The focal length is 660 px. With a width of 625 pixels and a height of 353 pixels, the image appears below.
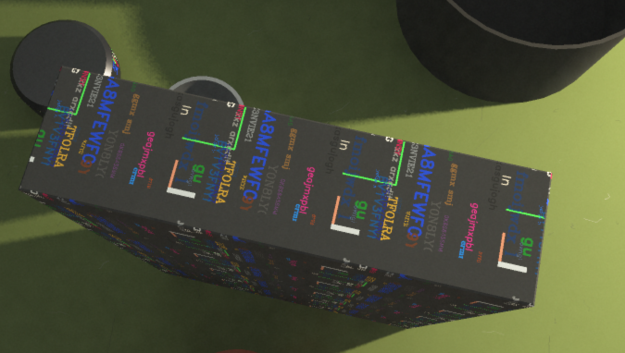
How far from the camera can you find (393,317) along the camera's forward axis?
0.448 metres

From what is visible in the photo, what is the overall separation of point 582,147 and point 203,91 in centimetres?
32.9

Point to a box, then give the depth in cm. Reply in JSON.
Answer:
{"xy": [290, 203], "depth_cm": 25.5}

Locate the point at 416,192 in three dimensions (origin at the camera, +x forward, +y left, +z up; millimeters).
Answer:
(257, -40, -6)

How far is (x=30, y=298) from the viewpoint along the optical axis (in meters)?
0.532

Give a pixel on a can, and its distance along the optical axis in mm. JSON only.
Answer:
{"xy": [55, 52], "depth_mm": 549}

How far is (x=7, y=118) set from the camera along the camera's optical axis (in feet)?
1.872

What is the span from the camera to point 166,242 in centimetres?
31.7

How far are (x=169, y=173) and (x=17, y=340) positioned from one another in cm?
34.8

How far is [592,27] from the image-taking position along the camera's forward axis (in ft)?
1.970

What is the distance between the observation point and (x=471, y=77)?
550mm

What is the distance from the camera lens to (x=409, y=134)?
57.5cm

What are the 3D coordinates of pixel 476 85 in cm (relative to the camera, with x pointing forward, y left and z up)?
(56.0, -13.9, 7.7)

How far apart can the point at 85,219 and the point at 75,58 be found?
291 millimetres

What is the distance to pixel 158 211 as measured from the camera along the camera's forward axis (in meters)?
0.253

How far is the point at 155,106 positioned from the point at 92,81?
0.092ft
